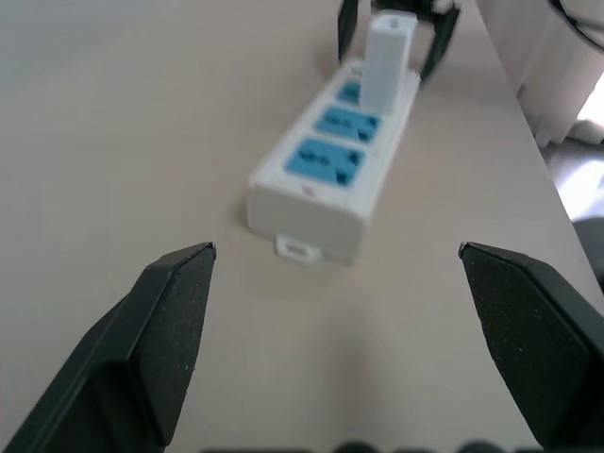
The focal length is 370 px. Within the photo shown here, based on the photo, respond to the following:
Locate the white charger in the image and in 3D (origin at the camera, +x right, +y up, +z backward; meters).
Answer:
[385,60], at (0.048, 0.096, -0.213)

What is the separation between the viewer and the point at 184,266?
0.079m

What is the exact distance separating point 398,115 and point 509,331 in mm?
183

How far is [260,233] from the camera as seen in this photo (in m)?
0.198

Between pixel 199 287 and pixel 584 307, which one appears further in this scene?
pixel 199 287

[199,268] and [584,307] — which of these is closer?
[584,307]

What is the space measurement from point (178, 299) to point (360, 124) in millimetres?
175

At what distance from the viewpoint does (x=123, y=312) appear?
2.55 inches

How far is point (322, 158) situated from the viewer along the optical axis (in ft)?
0.635

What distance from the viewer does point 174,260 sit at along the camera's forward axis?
8.1cm

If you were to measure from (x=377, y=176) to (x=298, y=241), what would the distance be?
0.166 ft

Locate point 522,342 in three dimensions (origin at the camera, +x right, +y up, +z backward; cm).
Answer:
(4.4, -2.3, -7.4)

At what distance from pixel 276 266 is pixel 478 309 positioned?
105mm

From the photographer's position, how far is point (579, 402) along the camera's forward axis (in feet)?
0.200

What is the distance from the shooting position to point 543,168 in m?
0.262

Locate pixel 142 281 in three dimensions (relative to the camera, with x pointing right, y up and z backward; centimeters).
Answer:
(-3.1, -1.0, -7.2)

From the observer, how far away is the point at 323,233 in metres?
0.180

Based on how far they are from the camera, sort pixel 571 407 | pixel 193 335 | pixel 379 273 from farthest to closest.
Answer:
pixel 379 273
pixel 193 335
pixel 571 407
